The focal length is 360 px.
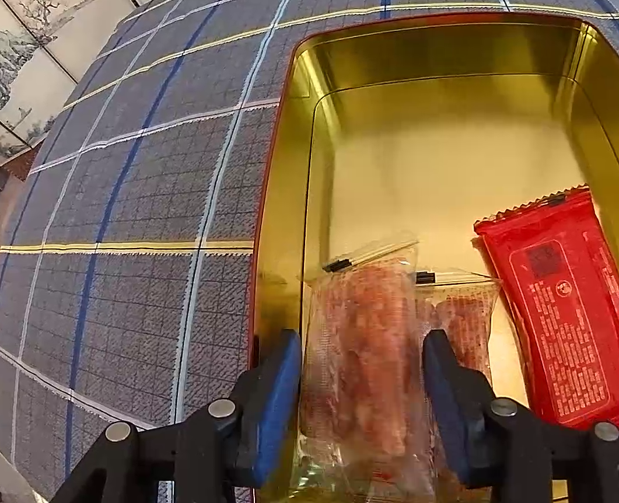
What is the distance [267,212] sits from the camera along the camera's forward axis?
0.135 m

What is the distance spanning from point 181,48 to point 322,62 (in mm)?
235

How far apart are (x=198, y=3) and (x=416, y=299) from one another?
474mm

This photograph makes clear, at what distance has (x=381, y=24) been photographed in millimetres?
163

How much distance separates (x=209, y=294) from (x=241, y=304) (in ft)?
0.071

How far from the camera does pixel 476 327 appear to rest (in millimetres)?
118

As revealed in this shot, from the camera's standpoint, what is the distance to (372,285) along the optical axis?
0.415 feet

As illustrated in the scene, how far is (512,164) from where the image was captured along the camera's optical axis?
159 millimetres

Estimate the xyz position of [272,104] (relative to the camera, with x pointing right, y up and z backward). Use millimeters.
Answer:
(-28, 100, -233)

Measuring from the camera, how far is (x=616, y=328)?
0.101 m

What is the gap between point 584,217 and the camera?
12.3 cm

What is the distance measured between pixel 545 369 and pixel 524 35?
176 mm

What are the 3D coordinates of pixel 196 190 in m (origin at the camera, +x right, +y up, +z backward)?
(-0.074, 0.039, -0.223)

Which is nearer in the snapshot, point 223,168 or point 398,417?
point 398,417

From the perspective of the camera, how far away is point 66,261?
0.819 feet

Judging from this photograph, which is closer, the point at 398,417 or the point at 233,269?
the point at 398,417

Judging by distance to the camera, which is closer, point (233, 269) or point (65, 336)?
point (233, 269)

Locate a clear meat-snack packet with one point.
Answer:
[357,365]
